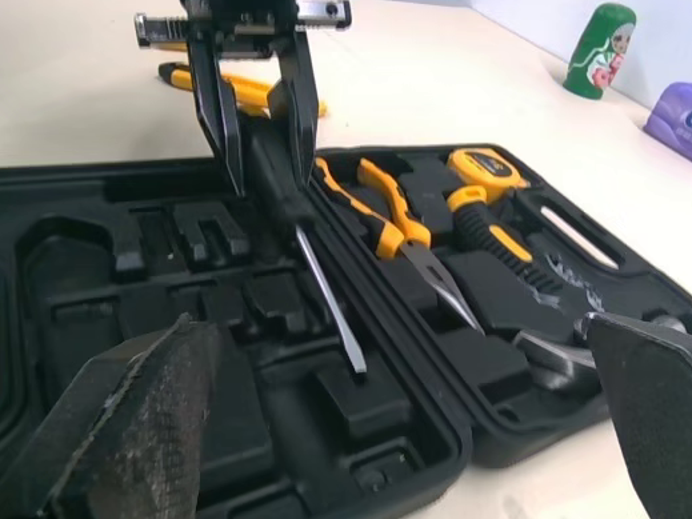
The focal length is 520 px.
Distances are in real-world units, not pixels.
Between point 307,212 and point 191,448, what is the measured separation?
0.172 m

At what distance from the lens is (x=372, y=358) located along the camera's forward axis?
0.738 feet

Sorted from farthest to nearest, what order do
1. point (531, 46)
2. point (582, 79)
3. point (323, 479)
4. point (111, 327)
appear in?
point (531, 46) > point (582, 79) > point (111, 327) > point (323, 479)

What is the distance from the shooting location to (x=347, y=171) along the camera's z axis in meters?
0.356

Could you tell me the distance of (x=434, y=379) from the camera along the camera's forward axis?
0.697 feet

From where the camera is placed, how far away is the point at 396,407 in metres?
0.207

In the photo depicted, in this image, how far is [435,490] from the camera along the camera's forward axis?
0.175 m

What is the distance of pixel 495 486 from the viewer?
0.208 meters

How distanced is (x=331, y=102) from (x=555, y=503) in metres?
0.396

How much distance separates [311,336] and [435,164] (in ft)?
0.631

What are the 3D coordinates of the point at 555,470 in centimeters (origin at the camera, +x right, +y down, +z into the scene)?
(9.0, 9.1, 21.9)

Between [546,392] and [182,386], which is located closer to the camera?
[182,386]

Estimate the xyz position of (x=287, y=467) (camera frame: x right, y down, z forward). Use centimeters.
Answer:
(-2.1, 7.5, 18.8)

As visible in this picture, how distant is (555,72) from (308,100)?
1.962 ft

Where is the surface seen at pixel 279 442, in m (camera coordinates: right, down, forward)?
(-0.025, 0.069, 0.196)

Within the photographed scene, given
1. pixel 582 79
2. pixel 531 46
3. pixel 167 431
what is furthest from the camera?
pixel 531 46

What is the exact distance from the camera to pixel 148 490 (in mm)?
64

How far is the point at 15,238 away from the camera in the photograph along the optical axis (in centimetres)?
25.0

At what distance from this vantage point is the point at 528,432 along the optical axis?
19.8cm

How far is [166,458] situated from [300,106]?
218 mm

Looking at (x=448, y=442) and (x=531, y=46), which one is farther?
(x=531, y=46)

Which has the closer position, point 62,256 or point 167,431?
point 167,431

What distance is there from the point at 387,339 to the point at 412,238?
8.4cm
